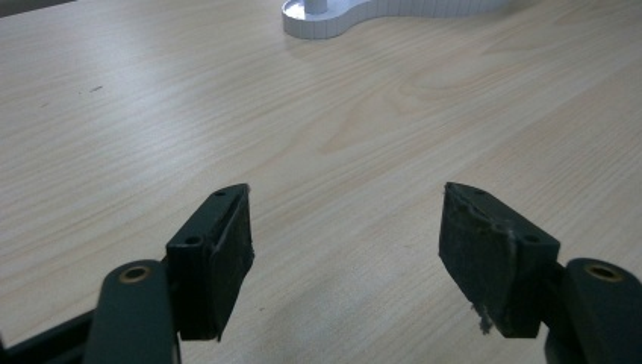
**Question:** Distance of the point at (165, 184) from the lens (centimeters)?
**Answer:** 16.9

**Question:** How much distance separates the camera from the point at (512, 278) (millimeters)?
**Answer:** 68

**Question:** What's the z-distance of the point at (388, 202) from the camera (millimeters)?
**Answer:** 157

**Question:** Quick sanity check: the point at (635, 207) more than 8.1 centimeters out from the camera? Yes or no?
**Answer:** yes

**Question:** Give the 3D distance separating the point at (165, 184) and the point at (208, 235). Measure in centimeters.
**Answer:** 11.4

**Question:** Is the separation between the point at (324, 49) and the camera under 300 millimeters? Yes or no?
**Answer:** yes

